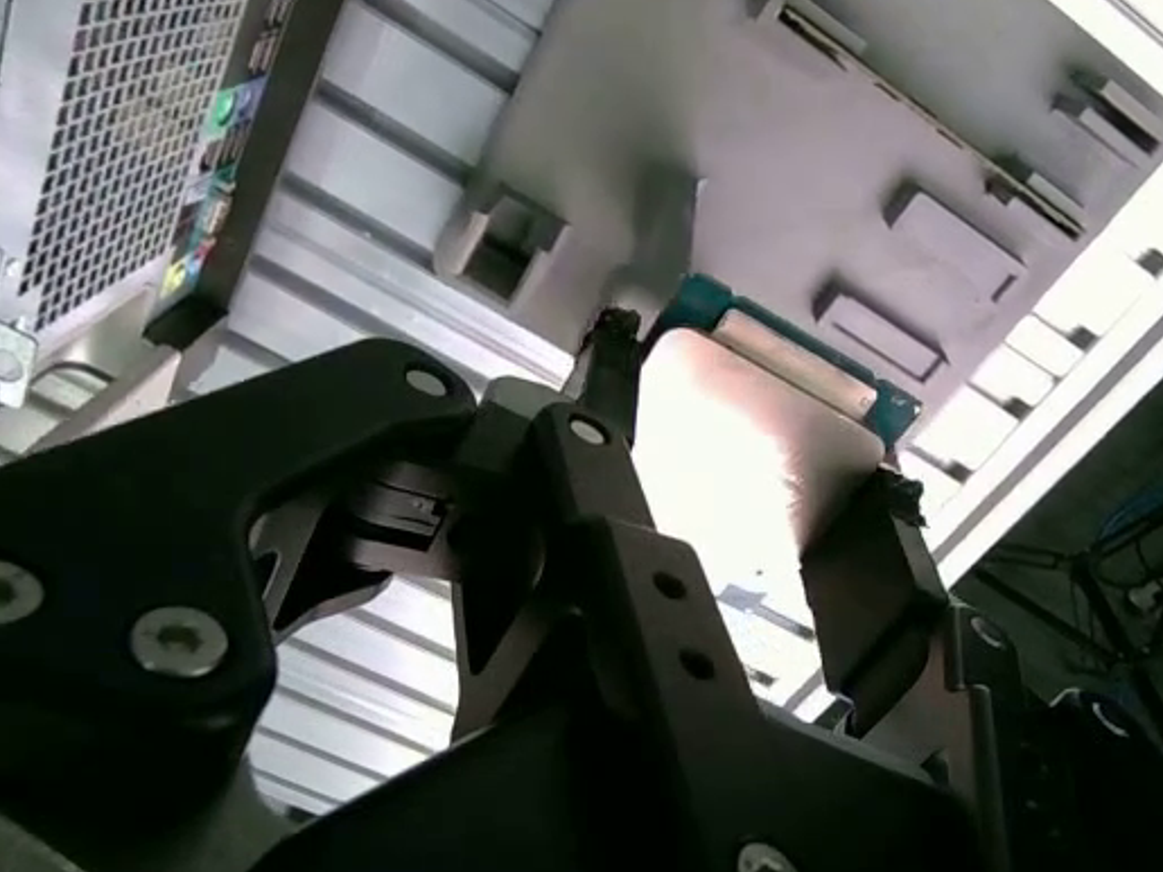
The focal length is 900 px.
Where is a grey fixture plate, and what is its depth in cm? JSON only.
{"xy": [660, 73], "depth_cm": 32.4}
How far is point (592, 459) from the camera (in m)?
0.104
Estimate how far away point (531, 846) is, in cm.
6.6
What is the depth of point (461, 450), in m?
0.105
